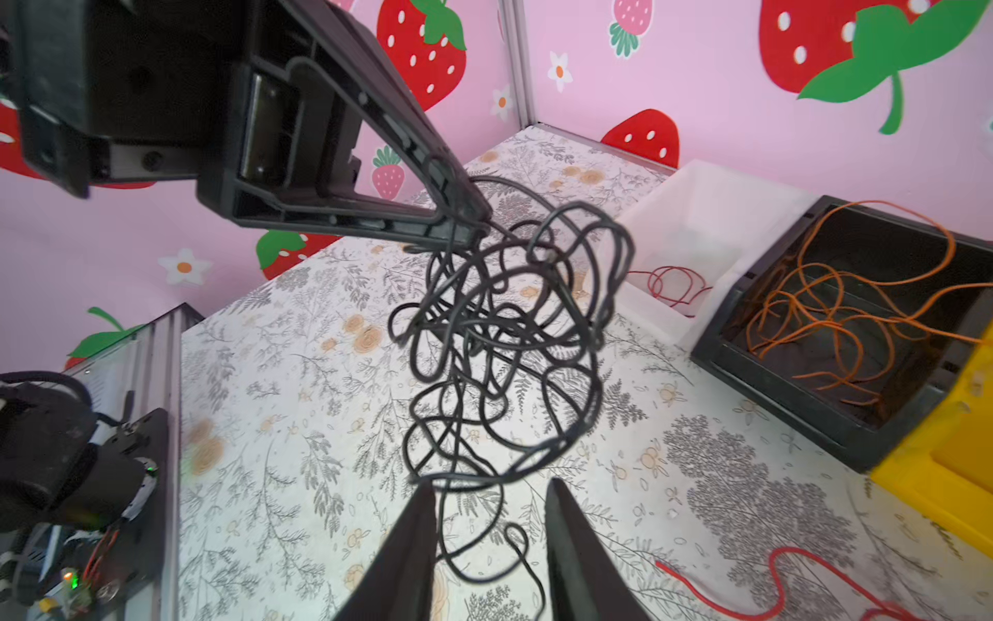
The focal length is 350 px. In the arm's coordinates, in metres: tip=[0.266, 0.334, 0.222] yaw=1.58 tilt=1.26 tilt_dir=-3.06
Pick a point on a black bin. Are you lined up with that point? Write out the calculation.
Black bin: pixel (884, 247)
Going straight down, the gripper lands at: (551, 605)
Gap right in the picture ≈ 0.309 m
Gap up in the picture ≈ 0.199 m
Picture right, in the arm's axes = (cos(yaw), sin(yaw)) = (cos(1.58), sin(1.58)) = (-0.009, 1.000)
Picture up, in the arm's axes = (-sin(yaw), cos(yaw)) = (-1.000, -0.009)
Move = gap right · picture right + gap up · picture up = 0.309 · (-0.009, 1.000) + 0.199 · (-1.000, -0.009) = (-0.202, 0.307) m
New position = tip + move = (0.266, 0.334) + (-0.202, 0.307) = (0.064, 0.641) m
Length of the move = √((-0.202)² + 0.307²) = 0.367 m
Lined up (within 0.02 m)? 0.367 ≥ 0.02, so no
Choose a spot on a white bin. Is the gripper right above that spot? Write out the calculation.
White bin: pixel (711, 218)
Going straight down, the gripper lands at: (551, 605)
Gap right in the picture ≈ 0.232 m
Gap up in the picture ≈ 0.317 m
Picture right, in the arm's axes = (cos(yaw), sin(yaw)) = (cos(1.58), sin(1.58)) = (-0.009, 1.000)
Picture up, in the arm's axes = (-sin(yaw), cos(yaw)) = (-1.000, -0.009)
Move = gap right · picture right + gap up · picture up = 0.232 · (-0.009, 1.000) + 0.317 · (-1.000, -0.009) = (-0.319, 0.229) m
New position = tip + move = (0.266, 0.334) + (-0.319, 0.229) = (-0.053, 0.563) m
Length of the move = √((-0.319)² + 0.229²) = 0.393 m
Lined up (within 0.02 m)? 0.393 ≥ 0.02, so no
